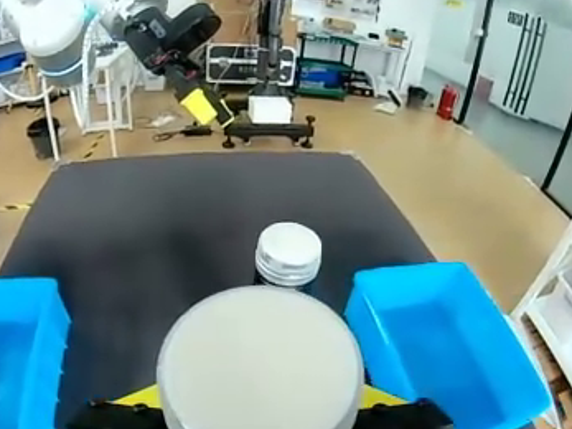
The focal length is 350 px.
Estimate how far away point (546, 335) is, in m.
1.190
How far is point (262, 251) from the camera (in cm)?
20.6
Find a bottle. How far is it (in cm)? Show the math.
Pixel: (289, 246)
Opposite edges: (256, 249), (321, 261)
Span in pixels = sqrt((321 - 256)**2 + (261 - 249)**2) = 66 px
Physical span ~ 3.9 cm
Distance = focal length * physical span / span in pixels = 350 * 3.9 / 66 = 20.7 cm
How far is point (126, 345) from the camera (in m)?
0.355
